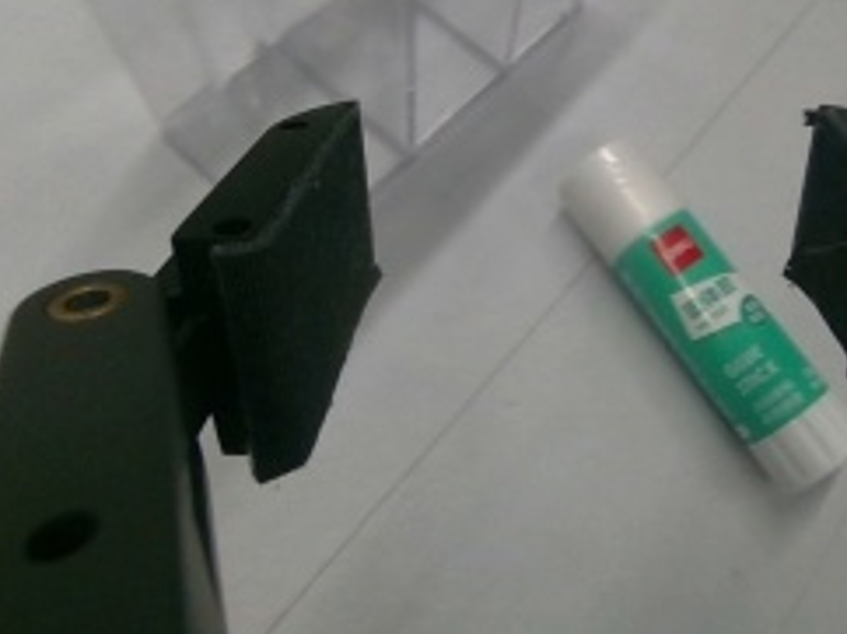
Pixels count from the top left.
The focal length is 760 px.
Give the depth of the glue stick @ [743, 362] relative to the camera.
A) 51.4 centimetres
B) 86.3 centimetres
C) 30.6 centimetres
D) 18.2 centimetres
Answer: D
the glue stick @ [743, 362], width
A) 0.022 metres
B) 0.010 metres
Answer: A
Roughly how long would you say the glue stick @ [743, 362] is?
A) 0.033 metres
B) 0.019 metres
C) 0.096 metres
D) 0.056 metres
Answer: C
